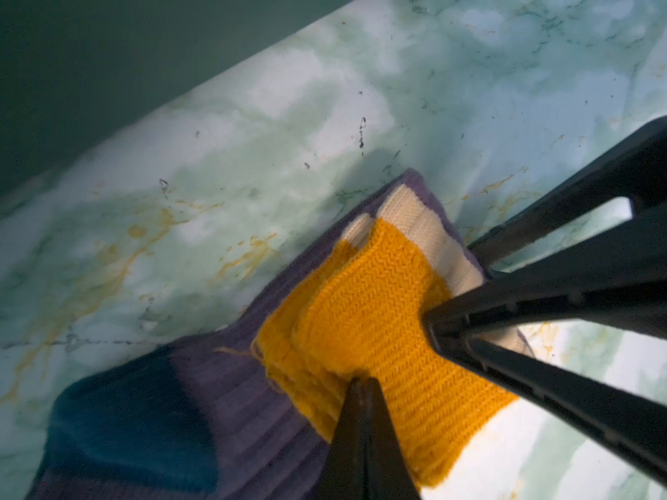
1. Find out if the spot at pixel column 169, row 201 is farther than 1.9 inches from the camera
yes
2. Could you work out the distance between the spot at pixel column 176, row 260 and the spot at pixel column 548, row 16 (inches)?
around 7.7 inches
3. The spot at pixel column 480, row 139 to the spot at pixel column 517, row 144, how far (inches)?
around 0.8 inches
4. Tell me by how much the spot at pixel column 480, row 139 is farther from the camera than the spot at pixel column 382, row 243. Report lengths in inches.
around 1.2 inches
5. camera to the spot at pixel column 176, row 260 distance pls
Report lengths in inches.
around 4.1 inches
